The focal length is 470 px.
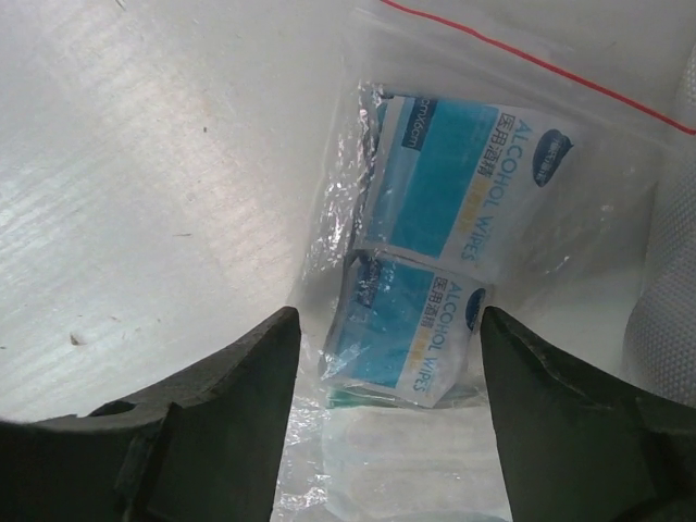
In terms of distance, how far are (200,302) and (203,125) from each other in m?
0.060

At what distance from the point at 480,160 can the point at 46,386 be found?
18.1 cm

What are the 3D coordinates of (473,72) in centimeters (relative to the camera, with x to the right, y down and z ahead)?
(3.3, -4.9, 11.8)

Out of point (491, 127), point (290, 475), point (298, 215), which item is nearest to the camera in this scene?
point (491, 127)

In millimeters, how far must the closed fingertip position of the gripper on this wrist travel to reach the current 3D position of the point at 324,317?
22

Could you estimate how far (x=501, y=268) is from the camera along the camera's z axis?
0.445 ft

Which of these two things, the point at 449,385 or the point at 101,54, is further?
the point at 449,385

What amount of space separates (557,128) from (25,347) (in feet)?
0.634

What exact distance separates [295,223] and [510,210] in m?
0.064

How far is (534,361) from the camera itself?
0.094m

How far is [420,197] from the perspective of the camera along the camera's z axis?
0.124 meters

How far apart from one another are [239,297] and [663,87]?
0.140m

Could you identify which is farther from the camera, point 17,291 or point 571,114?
point 17,291

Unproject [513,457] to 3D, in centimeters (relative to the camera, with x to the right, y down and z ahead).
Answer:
(3.8, 4.5, 10.4)

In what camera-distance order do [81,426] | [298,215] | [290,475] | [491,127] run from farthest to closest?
[290,475], [298,215], [491,127], [81,426]

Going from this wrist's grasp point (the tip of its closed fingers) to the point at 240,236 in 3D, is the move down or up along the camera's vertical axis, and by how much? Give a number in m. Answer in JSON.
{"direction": "up", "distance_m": 0.025}

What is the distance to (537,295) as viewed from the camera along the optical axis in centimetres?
14.7

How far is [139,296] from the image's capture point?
164mm

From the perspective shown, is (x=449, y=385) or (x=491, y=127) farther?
(x=449, y=385)

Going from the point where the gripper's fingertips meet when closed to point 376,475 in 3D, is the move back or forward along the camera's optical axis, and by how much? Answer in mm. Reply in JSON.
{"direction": "forward", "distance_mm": 42}

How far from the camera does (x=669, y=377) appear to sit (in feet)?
0.342

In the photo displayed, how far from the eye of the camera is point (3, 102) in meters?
0.137

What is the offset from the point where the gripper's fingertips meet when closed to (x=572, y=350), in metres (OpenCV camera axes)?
(0.066, 0.014, 0.008)

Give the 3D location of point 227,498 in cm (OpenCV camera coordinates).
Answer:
(-2.1, 4.1, 8.3)

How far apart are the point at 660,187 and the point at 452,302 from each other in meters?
0.067

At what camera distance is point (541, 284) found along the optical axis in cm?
14.5

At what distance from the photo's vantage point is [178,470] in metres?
0.065
